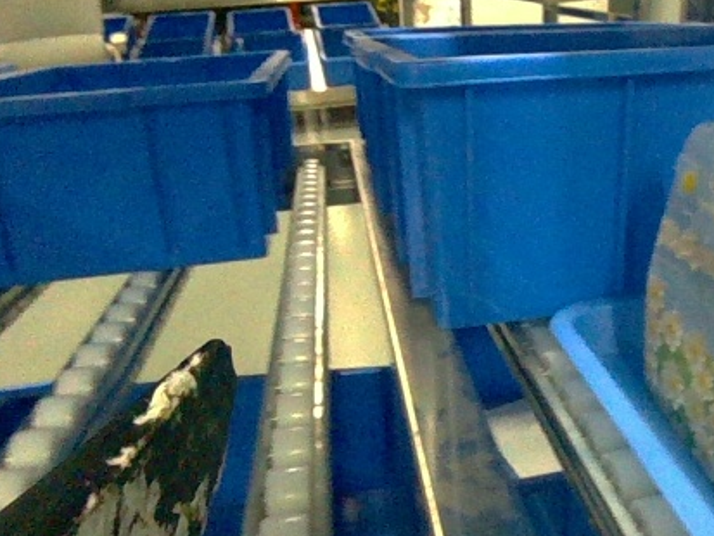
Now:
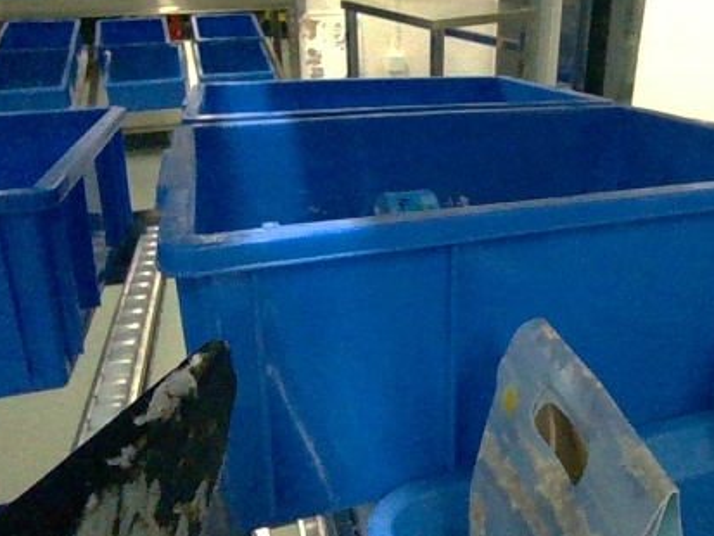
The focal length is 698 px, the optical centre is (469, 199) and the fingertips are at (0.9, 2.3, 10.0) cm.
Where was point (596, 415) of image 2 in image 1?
out of view
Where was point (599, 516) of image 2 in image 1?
out of view
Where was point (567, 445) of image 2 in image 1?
out of view
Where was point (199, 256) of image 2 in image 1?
[423, 71]
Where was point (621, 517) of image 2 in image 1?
out of view
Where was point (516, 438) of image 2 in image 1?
[696, 207]
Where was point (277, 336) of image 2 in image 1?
[482, 152]
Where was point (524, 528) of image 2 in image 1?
[705, 279]
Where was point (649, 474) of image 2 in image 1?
out of view
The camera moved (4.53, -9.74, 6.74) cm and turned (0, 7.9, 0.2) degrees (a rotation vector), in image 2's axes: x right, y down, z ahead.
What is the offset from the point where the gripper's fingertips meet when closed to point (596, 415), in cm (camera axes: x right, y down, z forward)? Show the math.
In image 1: out of view, so can't triangulate
Depth by eye ≈ 25.6 cm
Right of the camera = (x - centre x) · depth / focal length = (596 - 469) · 25.6 / 698 = 4.7 cm
Down from the camera = (y - centre y) · depth / focal length = (415 - 199) · 25.6 / 698 = 7.9 cm
From the fingertips = (right, down, depth) - fingertips = (4.7, 7.9, 25.6) - (0.9, 2.3, 10.0) = (3.8, 5.6, 15.6) cm
Would closing now pinch that exact spot? no
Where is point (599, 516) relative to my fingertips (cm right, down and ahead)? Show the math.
In image 1: out of view, so can't triangulate
Depth by eye ≈ 23.6 cm
Right of the camera ≈ 4.4 cm
Down from the camera ≈ 10.9 cm
From the fingertips = (right, down, depth) - fingertips = (4.4, 10.9, 23.6) - (0.9, 2.3, 10.0) = (3.5, 8.6, 13.6) cm
Would closing now pinch that exact spot? no
